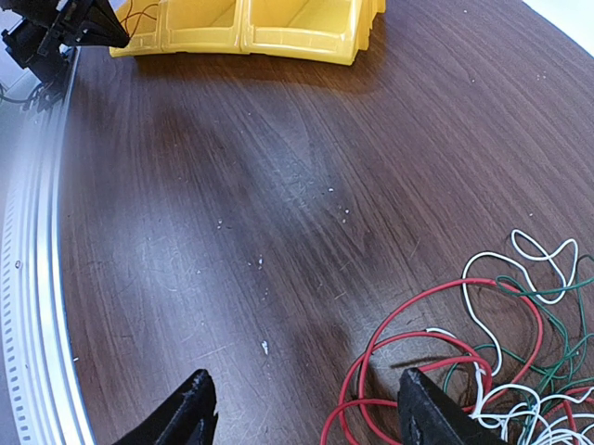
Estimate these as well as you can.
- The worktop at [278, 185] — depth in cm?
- 24.8cm
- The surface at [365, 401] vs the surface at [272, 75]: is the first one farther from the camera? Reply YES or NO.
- NO
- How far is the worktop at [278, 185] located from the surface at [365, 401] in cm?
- 17.0cm
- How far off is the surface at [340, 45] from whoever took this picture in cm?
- 25.5cm
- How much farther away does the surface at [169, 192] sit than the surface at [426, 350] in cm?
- 8.5cm
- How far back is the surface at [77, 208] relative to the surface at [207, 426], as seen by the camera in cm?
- 20.1cm
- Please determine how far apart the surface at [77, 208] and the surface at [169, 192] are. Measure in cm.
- 12.7cm
